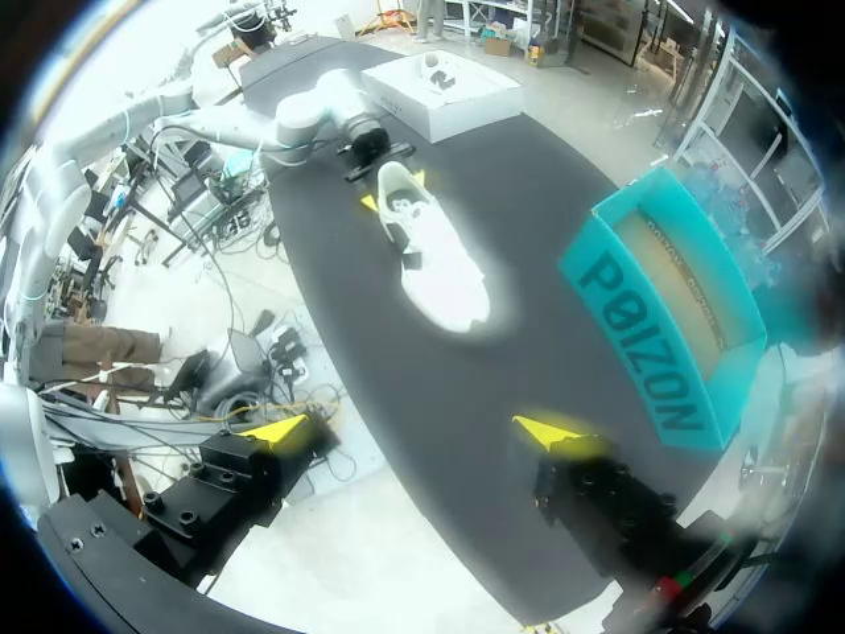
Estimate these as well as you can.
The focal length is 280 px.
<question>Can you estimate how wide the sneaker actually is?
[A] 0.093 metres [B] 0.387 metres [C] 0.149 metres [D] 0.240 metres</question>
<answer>[A] 0.093 metres</answer>
